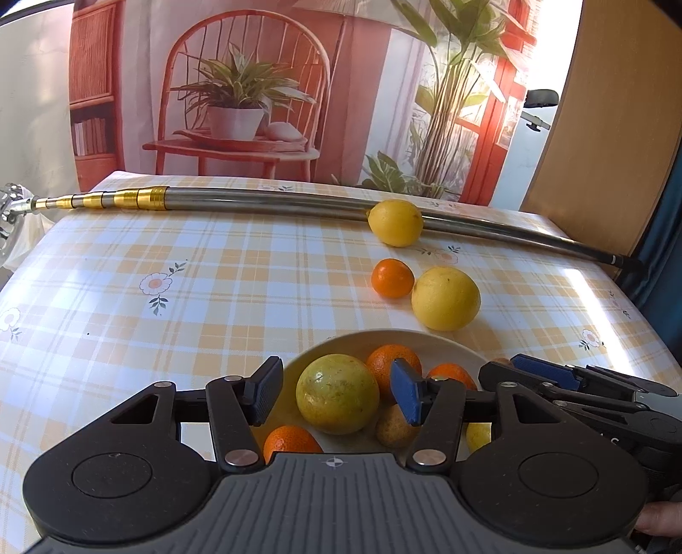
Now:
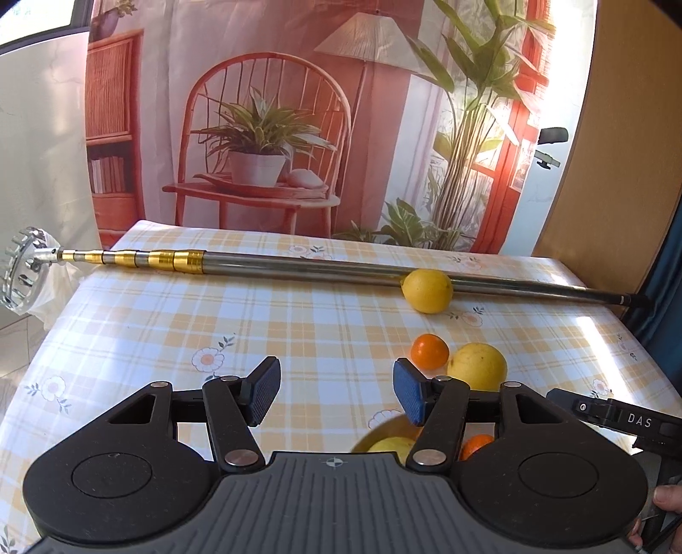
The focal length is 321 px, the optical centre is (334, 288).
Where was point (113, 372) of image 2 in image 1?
[64, 299]
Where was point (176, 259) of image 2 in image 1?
[139, 196]
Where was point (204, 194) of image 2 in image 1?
[184, 150]
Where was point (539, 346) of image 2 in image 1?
[522, 289]
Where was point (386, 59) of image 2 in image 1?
[366, 13]
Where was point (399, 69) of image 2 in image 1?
[380, 23]
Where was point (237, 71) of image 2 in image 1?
[216, 29]
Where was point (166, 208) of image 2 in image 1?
[146, 166]
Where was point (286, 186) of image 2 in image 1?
[265, 139]
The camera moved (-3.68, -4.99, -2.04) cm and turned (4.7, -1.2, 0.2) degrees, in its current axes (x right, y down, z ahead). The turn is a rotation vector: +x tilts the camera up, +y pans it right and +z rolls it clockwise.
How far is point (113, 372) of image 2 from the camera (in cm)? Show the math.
Same point in image 1: (64, 299)
Lens distortion: too large to triangulate
Depth ≈ 24.2 cm
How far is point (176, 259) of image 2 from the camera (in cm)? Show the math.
Same point in image 1: (139, 196)
Lens distortion: too large to triangulate
Depth ≈ 37.0 cm
